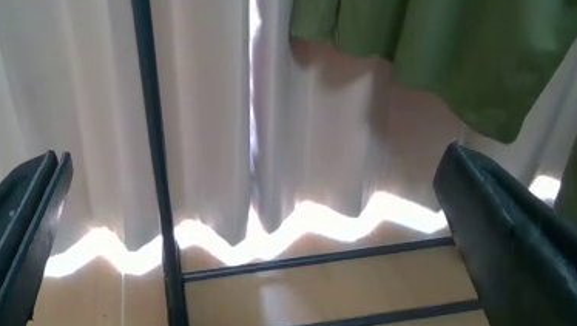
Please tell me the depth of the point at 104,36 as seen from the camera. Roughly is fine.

About 30 in.

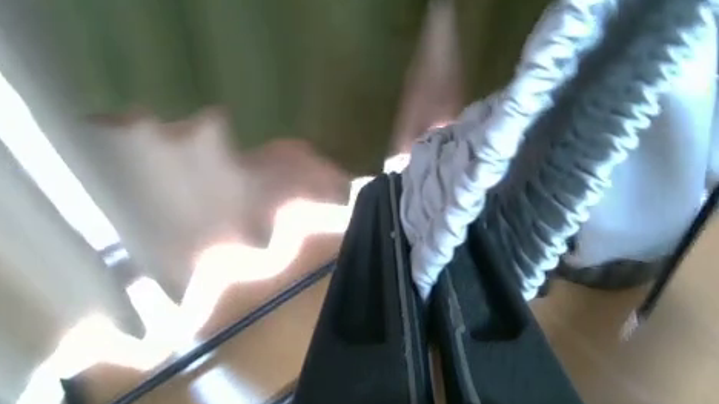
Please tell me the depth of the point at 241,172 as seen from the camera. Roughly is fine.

About 32 in.

